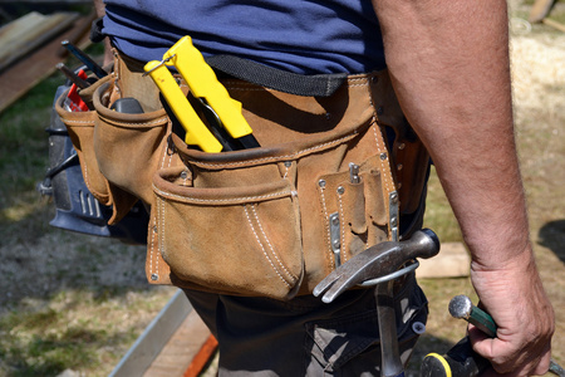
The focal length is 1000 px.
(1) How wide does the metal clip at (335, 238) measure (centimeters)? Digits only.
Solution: 1
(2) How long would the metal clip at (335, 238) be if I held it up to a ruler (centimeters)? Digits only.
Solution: 5
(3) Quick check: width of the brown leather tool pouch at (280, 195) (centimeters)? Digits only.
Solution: 29
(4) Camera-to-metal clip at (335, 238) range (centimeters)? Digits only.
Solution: 97
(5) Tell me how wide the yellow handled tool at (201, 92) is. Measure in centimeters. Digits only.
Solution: 5
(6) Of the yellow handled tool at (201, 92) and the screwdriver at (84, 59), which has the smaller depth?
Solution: yellow handled tool
